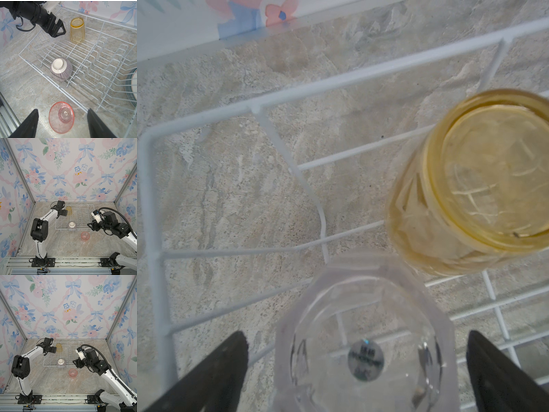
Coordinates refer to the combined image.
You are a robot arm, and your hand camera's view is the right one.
Measured at the fingertips, my distance to the yellow tumbler seen at (509, 170) is nine centimetres.
